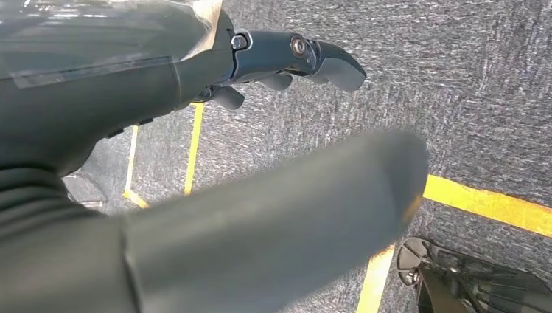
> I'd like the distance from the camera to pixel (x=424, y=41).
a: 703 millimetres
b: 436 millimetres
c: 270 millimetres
b
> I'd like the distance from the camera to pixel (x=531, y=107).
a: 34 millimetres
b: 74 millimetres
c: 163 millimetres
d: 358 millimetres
d
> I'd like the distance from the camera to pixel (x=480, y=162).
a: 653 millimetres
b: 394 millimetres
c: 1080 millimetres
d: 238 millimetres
b
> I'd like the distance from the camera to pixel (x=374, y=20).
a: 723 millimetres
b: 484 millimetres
b
